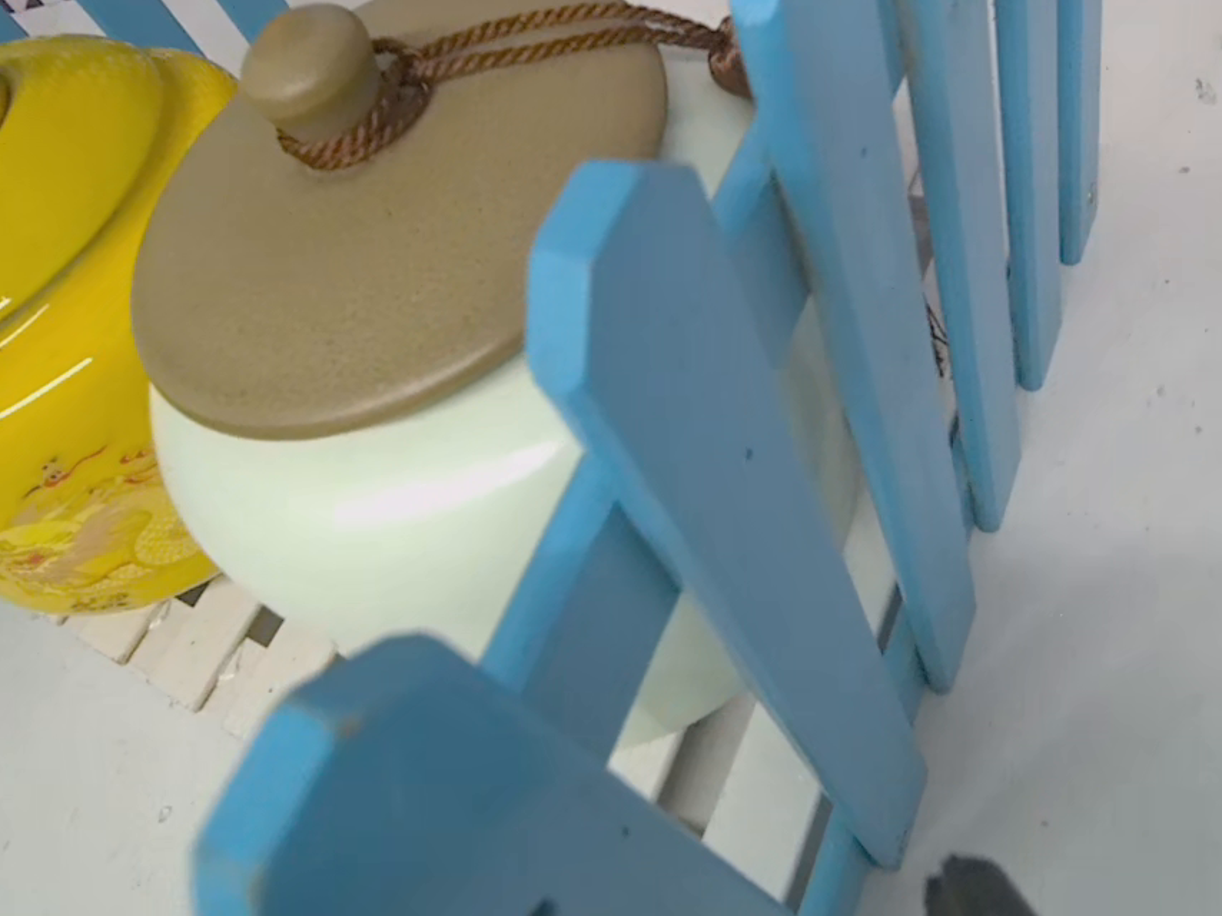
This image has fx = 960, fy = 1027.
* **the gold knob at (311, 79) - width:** 2.1 centimetres
